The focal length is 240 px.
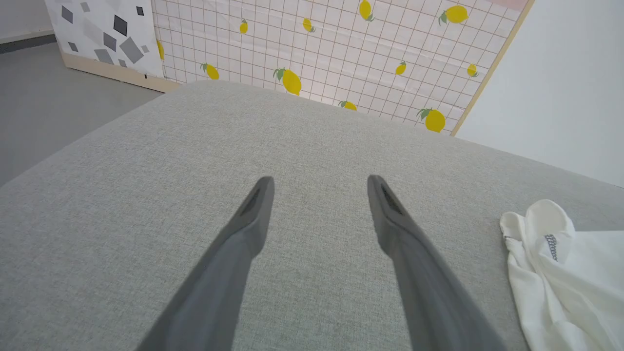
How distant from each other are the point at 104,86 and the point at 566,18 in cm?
187.9

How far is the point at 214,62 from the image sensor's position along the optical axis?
0.982 m

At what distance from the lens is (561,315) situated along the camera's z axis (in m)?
0.202

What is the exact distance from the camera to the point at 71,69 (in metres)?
1.130

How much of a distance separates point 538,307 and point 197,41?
3.843ft

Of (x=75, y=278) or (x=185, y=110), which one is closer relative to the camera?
(x=75, y=278)

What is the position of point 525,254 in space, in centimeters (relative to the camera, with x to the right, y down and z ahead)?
(22.7, 9.1, 24.5)

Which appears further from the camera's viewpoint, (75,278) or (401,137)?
(401,137)

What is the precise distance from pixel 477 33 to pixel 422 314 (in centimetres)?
98.6

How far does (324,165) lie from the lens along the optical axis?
0.309 m

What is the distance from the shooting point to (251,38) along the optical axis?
2.958 ft

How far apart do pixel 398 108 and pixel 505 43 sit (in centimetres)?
38.9

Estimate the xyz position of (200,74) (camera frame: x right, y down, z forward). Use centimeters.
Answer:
(-47.1, -40.1, 101.8)

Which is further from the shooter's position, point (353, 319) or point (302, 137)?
point (302, 137)

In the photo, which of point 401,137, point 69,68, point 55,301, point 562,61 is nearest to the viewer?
point 55,301

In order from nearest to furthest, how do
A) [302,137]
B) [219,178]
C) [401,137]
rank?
[219,178], [302,137], [401,137]

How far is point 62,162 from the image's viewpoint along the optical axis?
23.3 cm

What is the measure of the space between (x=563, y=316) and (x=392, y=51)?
2.758ft

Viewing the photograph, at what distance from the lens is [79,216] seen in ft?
0.639

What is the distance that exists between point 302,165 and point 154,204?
0.161 meters

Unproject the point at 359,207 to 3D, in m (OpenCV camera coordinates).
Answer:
(0.053, 0.043, 0.261)

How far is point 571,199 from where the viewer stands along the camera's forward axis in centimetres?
35.2

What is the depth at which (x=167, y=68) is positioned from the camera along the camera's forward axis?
1.035m
